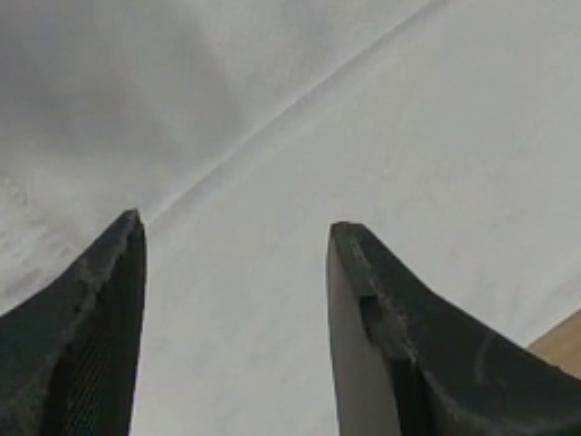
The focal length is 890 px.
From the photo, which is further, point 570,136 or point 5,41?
point 570,136

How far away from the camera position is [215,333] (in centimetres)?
23.5

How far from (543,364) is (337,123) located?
0.119m

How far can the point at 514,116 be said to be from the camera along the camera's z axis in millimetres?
234

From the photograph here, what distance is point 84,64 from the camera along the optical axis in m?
0.155

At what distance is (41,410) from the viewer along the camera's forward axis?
0.242ft

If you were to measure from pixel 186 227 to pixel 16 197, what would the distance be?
4.2 cm

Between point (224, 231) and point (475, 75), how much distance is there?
71mm

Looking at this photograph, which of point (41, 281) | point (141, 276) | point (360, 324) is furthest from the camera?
point (41, 281)

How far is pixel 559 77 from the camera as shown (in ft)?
0.764

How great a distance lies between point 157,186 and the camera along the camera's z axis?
0.185 metres

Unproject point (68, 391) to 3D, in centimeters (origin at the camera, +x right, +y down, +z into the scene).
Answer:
(-2.0, 1.6, 8.2)

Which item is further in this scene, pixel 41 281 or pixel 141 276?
pixel 41 281

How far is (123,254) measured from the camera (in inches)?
4.83

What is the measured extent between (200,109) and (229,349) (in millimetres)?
87

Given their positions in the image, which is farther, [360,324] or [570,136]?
[570,136]

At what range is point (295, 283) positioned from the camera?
0.237m

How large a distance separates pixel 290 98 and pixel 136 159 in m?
0.035

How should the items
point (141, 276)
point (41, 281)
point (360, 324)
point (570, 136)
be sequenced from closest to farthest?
point (360, 324), point (141, 276), point (41, 281), point (570, 136)

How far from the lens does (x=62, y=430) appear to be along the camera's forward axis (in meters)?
0.080

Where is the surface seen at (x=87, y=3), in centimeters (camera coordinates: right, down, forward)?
(-3.4, -3.6, 14.6)

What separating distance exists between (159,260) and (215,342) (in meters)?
0.044

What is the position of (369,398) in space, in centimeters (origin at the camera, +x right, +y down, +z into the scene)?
(0.8, 1.9, 9.8)
